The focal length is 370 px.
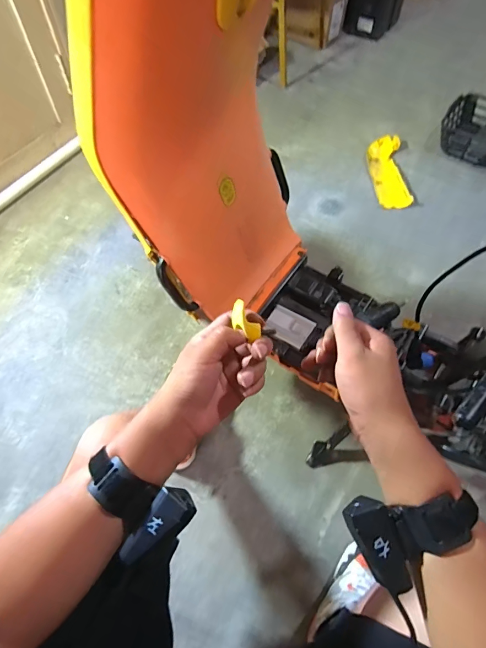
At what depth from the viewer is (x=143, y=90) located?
37.7 cm

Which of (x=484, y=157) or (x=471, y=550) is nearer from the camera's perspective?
(x=471, y=550)

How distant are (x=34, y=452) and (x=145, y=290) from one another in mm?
498

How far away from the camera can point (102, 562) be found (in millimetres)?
327

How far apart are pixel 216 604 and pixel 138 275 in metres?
0.838

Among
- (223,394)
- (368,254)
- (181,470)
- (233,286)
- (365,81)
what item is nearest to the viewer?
(223,394)

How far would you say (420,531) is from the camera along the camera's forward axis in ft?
0.952

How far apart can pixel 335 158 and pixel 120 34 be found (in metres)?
1.320

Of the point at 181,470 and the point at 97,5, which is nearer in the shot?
the point at 97,5

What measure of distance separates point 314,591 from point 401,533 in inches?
20.79

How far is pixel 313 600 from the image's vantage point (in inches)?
27.45

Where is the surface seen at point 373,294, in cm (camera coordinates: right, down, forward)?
(37.1, -8.3, 106.0)

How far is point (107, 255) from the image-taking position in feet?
3.795

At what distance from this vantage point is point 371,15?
78.02 inches

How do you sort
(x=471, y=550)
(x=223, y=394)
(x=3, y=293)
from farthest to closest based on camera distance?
(x=3, y=293) → (x=223, y=394) → (x=471, y=550)

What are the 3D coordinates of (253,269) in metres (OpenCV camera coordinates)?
(0.021, -0.109, 0.754)

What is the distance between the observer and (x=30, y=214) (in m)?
1.205

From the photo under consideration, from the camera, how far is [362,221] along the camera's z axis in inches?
50.84

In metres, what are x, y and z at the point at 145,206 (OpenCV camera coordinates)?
(-0.143, -0.173, 0.552)

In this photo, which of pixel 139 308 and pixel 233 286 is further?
pixel 139 308

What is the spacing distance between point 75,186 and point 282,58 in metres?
1.150

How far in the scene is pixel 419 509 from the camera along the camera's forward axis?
11.44 inches

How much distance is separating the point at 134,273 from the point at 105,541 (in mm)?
904
